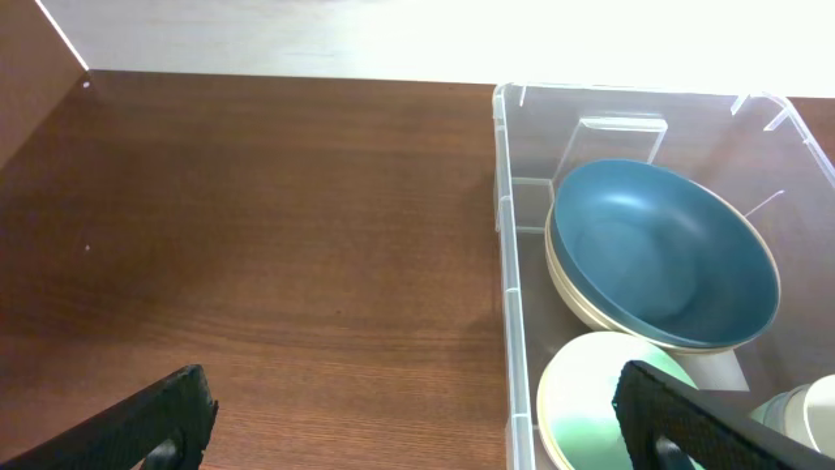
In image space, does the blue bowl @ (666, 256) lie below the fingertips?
no
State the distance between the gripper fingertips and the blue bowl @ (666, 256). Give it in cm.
41.9 centimeters
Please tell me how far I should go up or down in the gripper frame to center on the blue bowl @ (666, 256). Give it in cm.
down 13.5 centimeters
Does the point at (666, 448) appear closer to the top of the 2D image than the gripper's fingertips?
no
